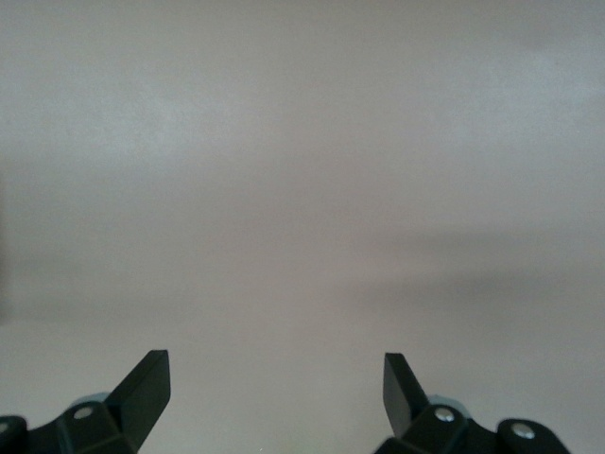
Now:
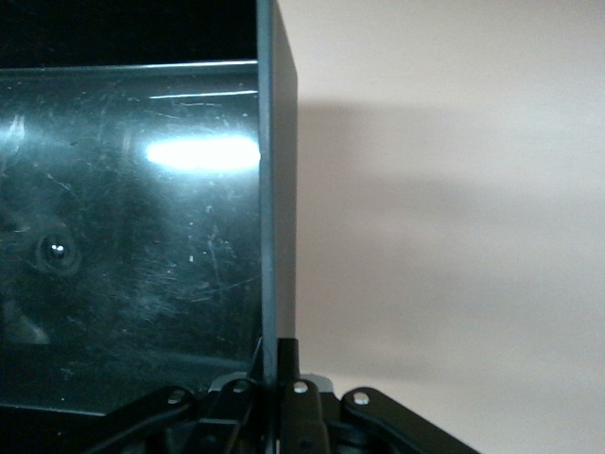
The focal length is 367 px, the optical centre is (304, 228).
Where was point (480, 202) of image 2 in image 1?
[286, 107]
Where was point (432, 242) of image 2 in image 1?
[263, 138]
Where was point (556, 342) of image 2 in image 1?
[357, 190]
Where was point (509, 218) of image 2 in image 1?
[306, 114]
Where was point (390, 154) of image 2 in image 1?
[224, 87]
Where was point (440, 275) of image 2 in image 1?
[273, 159]
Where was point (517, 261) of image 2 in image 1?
[318, 140]
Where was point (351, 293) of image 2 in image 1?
[220, 182]
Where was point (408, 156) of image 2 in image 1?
[235, 86]
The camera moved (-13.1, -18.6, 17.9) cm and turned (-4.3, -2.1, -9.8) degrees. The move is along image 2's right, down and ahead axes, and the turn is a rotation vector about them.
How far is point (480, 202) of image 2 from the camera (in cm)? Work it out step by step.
In image 1: (286, 107)
Lens distortion: small
Corrected for the turn = (286, 107) rotated by (4.3, 2.1, 9.8) degrees = (323, 76)
Disparity in x = 323 - 480 = -157 px
Pixels from centre = 323 - 304 = 19 px
Depth = (focal length * move right - pixels from centre * move ahead) / disparity = (367 * (-13.1) - 19 * 17.9) / (-157) = (-4807.7 - 340.1) / (-157) = -5147.8 / (-157) = 32.8 cm
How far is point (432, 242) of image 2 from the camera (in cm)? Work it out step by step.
In image 1: (263, 138)
Lens distortion: small
Corrected for the turn = (263, 138) rotated by (4.3, 2.1, 9.8) degrees = (294, 104)
Disparity in x = 294 - 432 = -138 px
Pixels from centre = 294 - 304 = -10 px
Depth = (focal length * move right - pixels from centre * move ahead) / disparity = (367 * (-13.1) - (-10) * 17.9) / (-138) = (-4807.7 - (-179)) / (-138) = -4628.7 / (-138) = 33.5 cm
